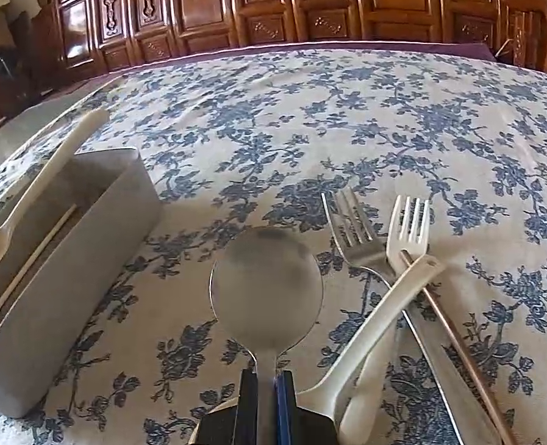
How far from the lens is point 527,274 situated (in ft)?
0.624

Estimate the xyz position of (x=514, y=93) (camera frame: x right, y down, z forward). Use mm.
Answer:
(321, -190, 413)

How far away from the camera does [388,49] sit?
989 mm

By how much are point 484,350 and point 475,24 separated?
3.987 ft

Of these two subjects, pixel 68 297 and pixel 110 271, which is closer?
pixel 68 297

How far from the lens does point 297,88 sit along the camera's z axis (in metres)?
0.474

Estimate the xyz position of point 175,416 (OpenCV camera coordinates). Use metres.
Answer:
(-0.048, 0.092, 0.160)

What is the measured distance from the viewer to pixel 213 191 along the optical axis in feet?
1.001

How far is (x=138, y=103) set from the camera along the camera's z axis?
56.8cm

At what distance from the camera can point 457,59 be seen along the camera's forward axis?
532mm

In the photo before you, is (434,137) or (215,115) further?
(215,115)

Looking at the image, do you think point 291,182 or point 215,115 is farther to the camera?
point 215,115

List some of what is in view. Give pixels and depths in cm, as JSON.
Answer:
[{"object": "chopstick", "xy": [487, 398], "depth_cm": 13.6}, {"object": "metal spoon", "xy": [266, 290], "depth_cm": 13.8}, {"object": "cream spoon", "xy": [364, 342], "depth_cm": 15.8}]

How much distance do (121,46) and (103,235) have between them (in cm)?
158.0

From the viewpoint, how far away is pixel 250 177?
12.31 inches

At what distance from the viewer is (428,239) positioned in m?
0.214

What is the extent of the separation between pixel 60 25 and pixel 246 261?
2026 millimetres

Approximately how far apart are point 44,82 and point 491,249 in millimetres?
2158
